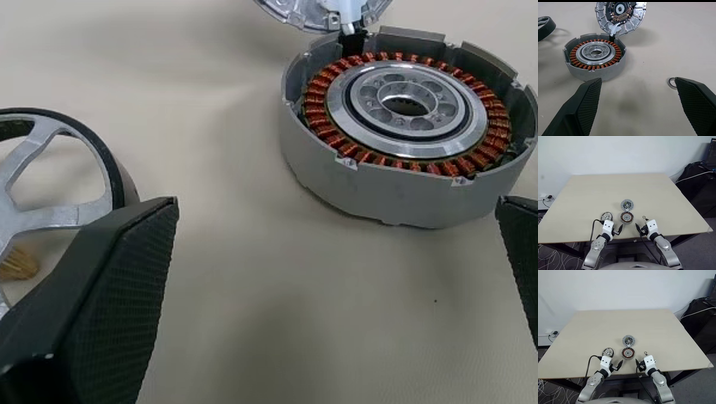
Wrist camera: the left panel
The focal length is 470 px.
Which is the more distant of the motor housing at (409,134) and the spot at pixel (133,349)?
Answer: The motor housing at (409,134).
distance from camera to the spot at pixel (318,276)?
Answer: 145 mm.
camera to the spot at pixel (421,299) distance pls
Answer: 139 mm.
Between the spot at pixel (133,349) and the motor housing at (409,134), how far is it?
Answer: 113 mm.
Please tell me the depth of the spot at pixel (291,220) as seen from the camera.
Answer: 160 mm.
